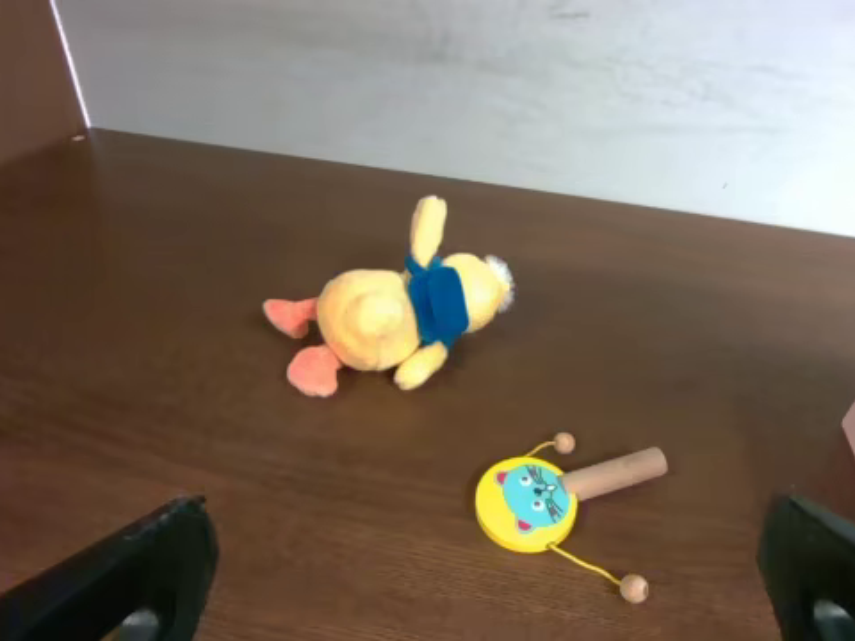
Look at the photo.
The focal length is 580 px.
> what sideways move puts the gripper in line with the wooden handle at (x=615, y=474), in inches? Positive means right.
2.5
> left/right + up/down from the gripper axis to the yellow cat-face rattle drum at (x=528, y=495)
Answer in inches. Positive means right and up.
(0.7, -5.1)
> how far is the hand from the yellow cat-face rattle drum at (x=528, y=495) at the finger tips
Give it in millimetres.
195
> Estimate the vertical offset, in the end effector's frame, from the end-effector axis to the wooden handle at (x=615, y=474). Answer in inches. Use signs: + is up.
-5.1
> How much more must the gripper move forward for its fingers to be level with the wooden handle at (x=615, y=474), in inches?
6.4
